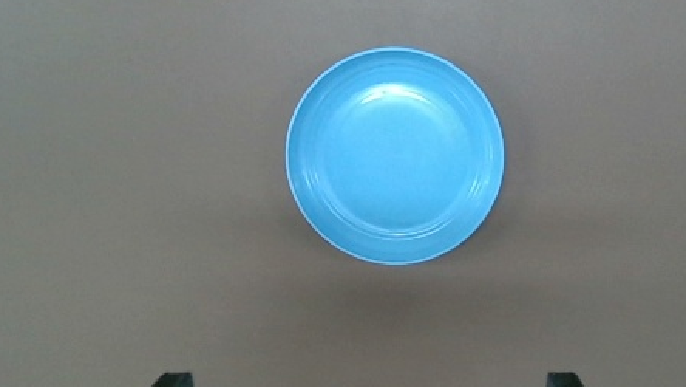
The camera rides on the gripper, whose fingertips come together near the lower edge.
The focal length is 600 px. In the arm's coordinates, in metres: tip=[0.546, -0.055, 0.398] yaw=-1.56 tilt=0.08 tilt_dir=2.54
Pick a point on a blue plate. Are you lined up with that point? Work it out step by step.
Blue plate: at (394, 157)
Where the gripper would land: (417, 160)
Gap right in the image: about -0.021 m
Gap up in the image: about 0.003 m
Image right, in the arm's axes = (cos(yaw), sin(yaw)) = (cos(-1.56), sin(-1.56)) = (0.011, -1.000)
Image up, in the arm's axes = (-sin(yaw), cos(yaw)) = (1.000, 0.011)
Move = gap right * image right + gap up * image up = -0.021 * (0.011, -1.000) + 0.003 * (1.000, 0.011) = (0.003, 0.021) m
New position = tip + move = (0.546, -0.055) + (0.003, 0.021) = (0.549, -0.034) m
Length of the move = sqrt(0.003^2 + 0.021^2) = 0.021 m
Lined up (within 0.02 m)? 0.021 >= 0.02, so no
